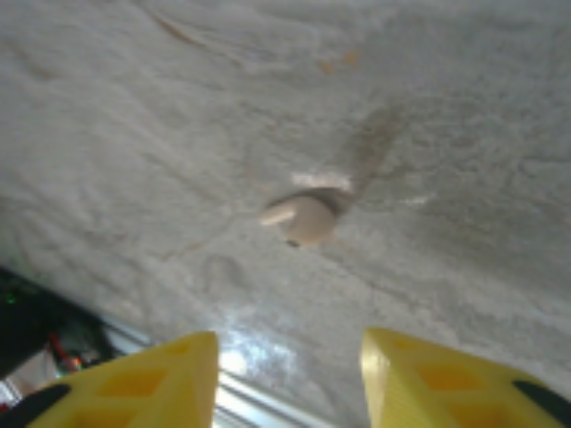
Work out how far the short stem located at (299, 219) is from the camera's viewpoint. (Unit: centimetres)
12.4 centimetres
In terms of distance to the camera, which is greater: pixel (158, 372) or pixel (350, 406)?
pixel (350, 406)
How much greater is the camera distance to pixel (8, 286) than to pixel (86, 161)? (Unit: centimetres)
14.7 centimetres
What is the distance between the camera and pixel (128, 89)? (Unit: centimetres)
14.2 centimetres
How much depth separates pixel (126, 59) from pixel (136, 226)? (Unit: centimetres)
5.1 centimetres
